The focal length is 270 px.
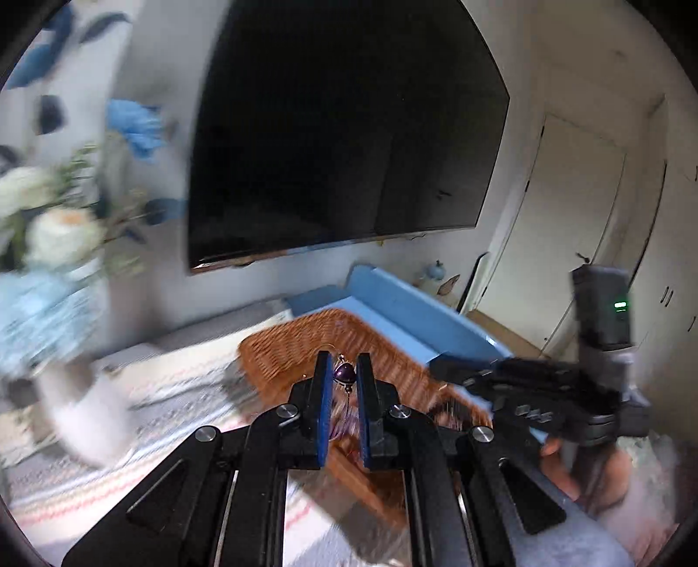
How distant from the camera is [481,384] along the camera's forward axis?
16.3 cm

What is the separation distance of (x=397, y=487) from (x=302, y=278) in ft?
1.28

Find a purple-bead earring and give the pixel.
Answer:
[343, 373]

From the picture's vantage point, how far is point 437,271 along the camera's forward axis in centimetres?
82.5

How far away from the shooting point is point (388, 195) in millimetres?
403

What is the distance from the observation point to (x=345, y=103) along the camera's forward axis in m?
0.25

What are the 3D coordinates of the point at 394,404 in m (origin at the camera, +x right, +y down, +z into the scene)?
(0.016, 0.039, 0.085)

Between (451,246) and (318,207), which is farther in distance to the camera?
(451,246)

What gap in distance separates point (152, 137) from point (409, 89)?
0.34 m

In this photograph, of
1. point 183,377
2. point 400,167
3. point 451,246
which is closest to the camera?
point 183,377

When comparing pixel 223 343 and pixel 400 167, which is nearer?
pixel 223 343

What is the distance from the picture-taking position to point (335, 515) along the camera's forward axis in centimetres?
19.9

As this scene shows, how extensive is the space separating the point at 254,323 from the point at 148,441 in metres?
0.24

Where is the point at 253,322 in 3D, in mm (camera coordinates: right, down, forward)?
(-143, 50, 391)

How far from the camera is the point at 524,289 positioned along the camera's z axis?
2.01 meters

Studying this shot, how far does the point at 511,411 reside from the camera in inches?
4.72

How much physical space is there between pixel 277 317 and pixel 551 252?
2.30 m

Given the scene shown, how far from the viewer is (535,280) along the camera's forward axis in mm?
1916
